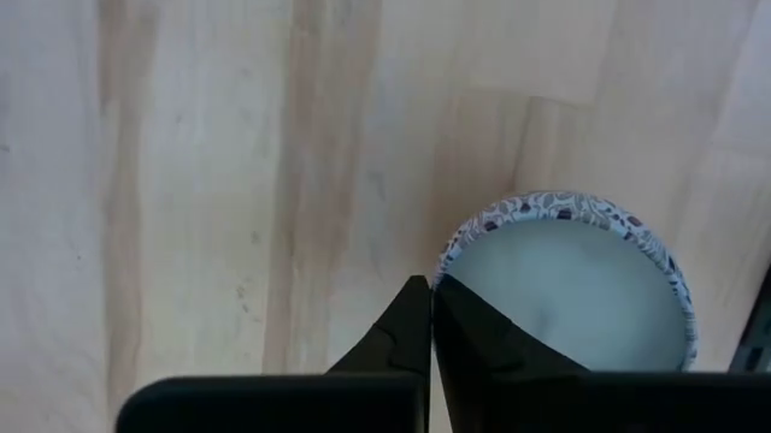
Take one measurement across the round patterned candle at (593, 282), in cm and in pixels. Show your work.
Real span ≈ 6.4 cm
Endpoints: (474, 217), (695, 337)
Apparent span = √((695 - 474)² + (337 - 217)²) = 251 px
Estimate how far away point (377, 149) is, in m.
0.118
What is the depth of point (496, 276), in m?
0.123
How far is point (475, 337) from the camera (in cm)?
6.9
